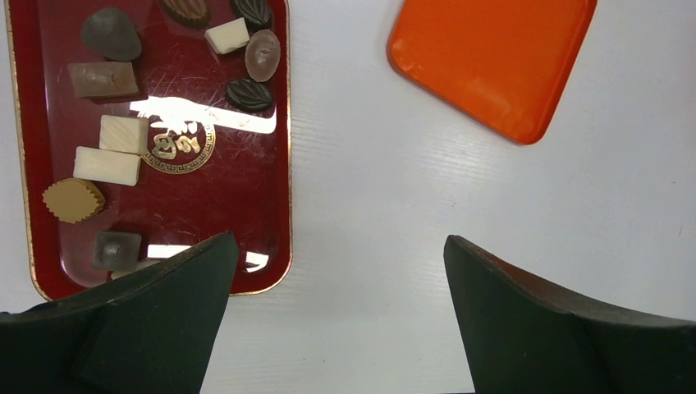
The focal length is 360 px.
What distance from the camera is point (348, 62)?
0.980 ft

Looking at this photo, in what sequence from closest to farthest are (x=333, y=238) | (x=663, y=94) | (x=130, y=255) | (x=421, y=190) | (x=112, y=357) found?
(x=112, y=357) → (x=130, y=255) → (x=333, y=238) → (x=421, y=190) → (x=663, y=94)

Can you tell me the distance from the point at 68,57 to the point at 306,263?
8.77 inches

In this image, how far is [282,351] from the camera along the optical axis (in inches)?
12.00

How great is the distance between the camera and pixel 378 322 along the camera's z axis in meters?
0.332

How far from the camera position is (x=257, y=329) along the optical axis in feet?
0.971

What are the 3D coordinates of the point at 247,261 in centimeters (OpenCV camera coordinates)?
(-8.5, 4.9, 28.6)

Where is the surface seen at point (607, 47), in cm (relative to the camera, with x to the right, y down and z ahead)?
(28.1, -17.0, 38.8)

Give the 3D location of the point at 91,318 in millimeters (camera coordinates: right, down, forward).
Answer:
(-50, 22, 67)

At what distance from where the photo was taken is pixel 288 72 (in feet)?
0.881

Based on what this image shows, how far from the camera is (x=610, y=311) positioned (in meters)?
0.072

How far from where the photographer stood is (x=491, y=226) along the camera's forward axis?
36.2 centimetres

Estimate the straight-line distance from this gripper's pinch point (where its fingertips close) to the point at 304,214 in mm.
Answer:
154

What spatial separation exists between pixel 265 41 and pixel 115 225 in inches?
6.77

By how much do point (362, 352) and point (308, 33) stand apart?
28.3 centimetres

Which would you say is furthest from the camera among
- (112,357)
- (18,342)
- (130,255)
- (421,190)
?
(421,190)

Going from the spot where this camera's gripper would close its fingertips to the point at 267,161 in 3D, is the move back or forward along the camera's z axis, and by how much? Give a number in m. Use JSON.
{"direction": "forward", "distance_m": 0.134}

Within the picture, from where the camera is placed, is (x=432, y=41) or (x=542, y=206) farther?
(x=542, y=206)

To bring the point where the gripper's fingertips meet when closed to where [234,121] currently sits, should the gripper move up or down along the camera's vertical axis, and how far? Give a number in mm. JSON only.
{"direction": "up", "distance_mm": 77}

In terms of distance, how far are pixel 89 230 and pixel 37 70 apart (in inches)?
4.31

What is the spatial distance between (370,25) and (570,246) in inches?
12.66

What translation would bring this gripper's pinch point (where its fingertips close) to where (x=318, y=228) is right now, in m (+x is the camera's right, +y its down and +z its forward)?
(-0.025, 0.007, 0.155)

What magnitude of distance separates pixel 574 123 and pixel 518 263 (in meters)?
0.164

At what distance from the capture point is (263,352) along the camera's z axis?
29.9 centimetres

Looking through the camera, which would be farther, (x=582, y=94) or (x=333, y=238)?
(x=582, y=94)

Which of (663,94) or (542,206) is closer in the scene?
(542,206)

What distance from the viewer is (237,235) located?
0.282m
